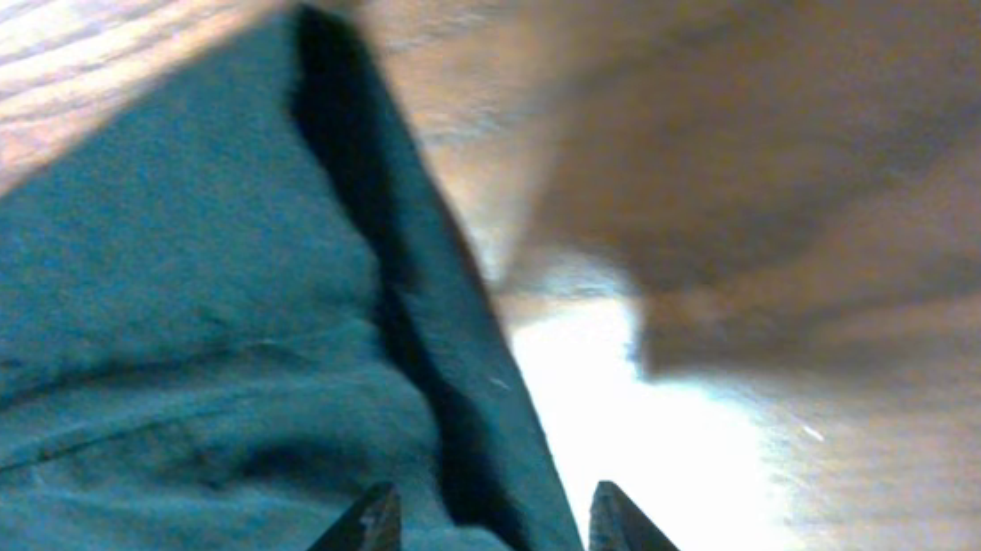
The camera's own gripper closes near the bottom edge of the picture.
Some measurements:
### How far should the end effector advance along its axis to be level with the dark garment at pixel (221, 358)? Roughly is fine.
The gripper's remaining advance to be level with the dark garment at pixel (221, 358) is 2in.

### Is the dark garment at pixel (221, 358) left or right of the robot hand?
Aligning the TCP with the dark garment at pixel (221, 358) requires a shift to the left.

